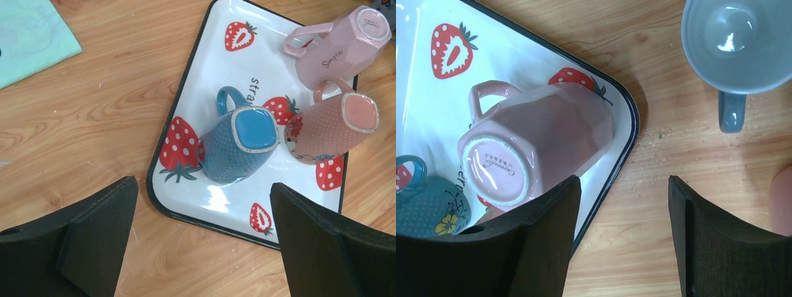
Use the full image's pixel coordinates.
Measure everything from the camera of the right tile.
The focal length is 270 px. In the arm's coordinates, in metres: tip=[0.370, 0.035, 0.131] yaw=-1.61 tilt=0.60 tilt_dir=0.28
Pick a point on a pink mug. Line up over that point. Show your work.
Pink mug: pixel (532, 146)
Going straight down, the gripper lands at: (653, 133)
Offset right in the image: about -0.055 m
Offset up in the image: about 0.017 m (measured parallel to the ground, though from here the point appears below the landing spot)
Image right, in the arm's axes = (cos(yaw), sin(yaw)) = (cos(-1.61), sin(-1.61)) = (-0.039, -0.999)
Image up, in the arm's axes = (-sin(yaw), cos(yaw)) = (0.999, -0.039)
Move = offset right * image right + offset up * image up = -0.055 * (-0.039, -0.999) + 0.017 * (0.999, -0.039) = (0.019, 0.054) m
Target = tip + move = (0.370, 0.035) + (0.019, 0.054) = (0.389, 0.089) m
Length of the move = sqrt(0.019^2 + 0.054^2) = 0.057 m
Lined up to begin with (within 0.02 m)? 0.057 >= 0.02, so no
